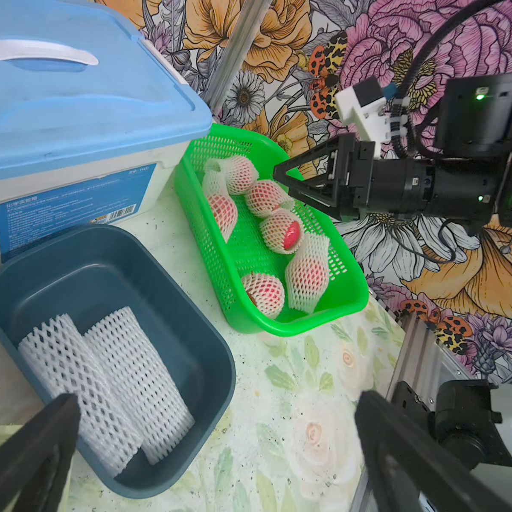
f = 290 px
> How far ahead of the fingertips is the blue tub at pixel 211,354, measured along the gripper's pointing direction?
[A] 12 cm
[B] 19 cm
[B]
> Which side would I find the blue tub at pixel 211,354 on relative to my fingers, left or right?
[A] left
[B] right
[A]
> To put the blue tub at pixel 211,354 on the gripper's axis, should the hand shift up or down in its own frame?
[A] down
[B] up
[A]
